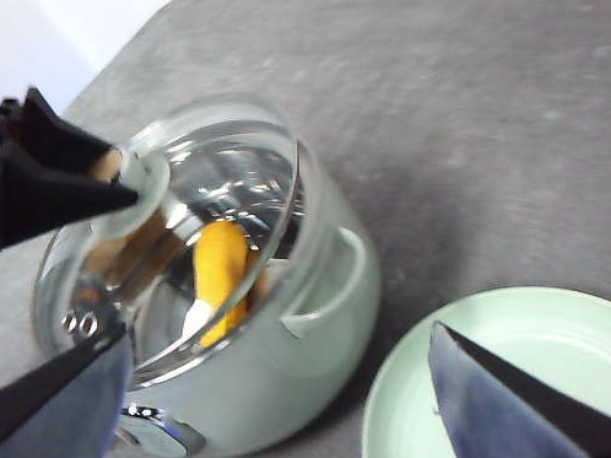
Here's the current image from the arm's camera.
Checking the steamer at 308,343 against pixel 206,264, the one with less depth is the steamer at 308,343.
The estimated depth of the plate at 566,344 from the camera is 14 inches.
From the viewpoint of this photo, the raised lid at 248,171 is 19 inches away.
Taking depth into account, pixel 86,204 and the raised lid at 248,171 are 6 inches apart.
The camera sees the corn at 220,269 at a depth of 17 inches.
